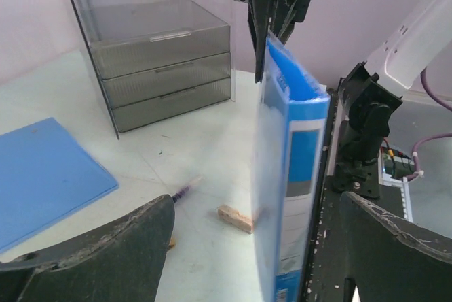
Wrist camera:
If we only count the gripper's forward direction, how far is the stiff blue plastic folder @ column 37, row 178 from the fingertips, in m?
0.179
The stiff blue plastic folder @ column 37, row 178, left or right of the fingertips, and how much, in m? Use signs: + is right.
-0.329
